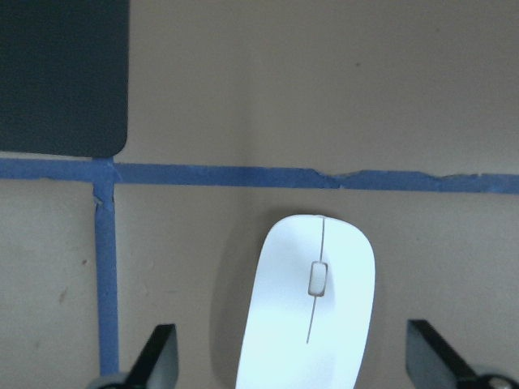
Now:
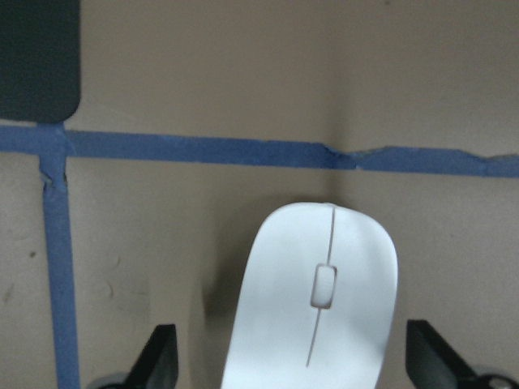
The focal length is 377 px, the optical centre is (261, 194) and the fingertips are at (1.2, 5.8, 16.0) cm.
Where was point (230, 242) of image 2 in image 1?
[243, 248]
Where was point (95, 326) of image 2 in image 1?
[133, 320]
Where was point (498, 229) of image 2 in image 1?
[454, 233]
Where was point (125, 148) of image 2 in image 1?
[160, 176]
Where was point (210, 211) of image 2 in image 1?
[227, 223]
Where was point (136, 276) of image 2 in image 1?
[167, 278]
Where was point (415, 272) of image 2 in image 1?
[390, 269]
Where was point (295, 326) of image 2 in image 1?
[296, 312]
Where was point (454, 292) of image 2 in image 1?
[422, 285]
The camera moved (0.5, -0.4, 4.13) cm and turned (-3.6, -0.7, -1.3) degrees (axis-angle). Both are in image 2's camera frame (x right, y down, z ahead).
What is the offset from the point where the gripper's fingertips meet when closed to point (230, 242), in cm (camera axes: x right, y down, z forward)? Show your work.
In image 1: (243, 248)
Lens distortion: small
Without the rotation = (243, 248) rotated by (3.6, 0.7, 1.3) degrees = (247, 224)
Disparity in y = 224 − 242 = -18 px
Pixels from centre = 224 − 194 = 30 px
Depth = (focal length × move down − pixels from centre × move ahead) / disparity = (377 × (-0.4) − 30 × 4.13) / (-18) = (-150.8 − 123.9) / (-18) = -274.7 / (-18) = 15.3 cm
Right of the camera = (x − centre x) × depth / focal length = (230 − 261) × 15.3 / 377 = -1.3 cm
Down from the camera = (y − centre y) × depth / focal length = (242 − 194) × 15.3 / 377 = 1.9 cm
From the fingertips = (right, down, depth) − fingertips = (-1.3, 1.9, 15.3) − (1.2, 5.8, 16.0) = (-2.5, -3.9, -0.7) cm
Would the fingertips close on that exact spot? no
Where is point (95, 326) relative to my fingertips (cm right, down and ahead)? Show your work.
In image 1: (133, 320)
Lens distortion: small
Without the rotation = (133, 320) rotated by (3.6, 0.7, 1.3) degrees = (138, 291)
Disparity in x = 138 − 95 = 43 px
Pixels from centre = 138 − 261 = -123 px
Depth = (focal length × move right − pixels from centre × move ahead) / disparity = (377 × 0.5 − (-123) × 4.13) / 43 = (188.5 − (-507.99)) / 43 = 696.49 / 43 = 16.2 cm
Right of the camera = (x − centre x) × depth / focal length = (95 − 261) × 16.2 / 377 = -7.1 cm
Down from the camera = (y − centre y) × depth / focal length = (326 − 194) × 16.2 / 377 = 5.7 cm
From the fingertips = (right, down, depth) − fingertips = (-7.1, 5.7, 16.2) − (1.2, 5.8, 16.0) = (-8.3, -0.1, 0.2) cm
Would the fingertips close on that exact spot? no
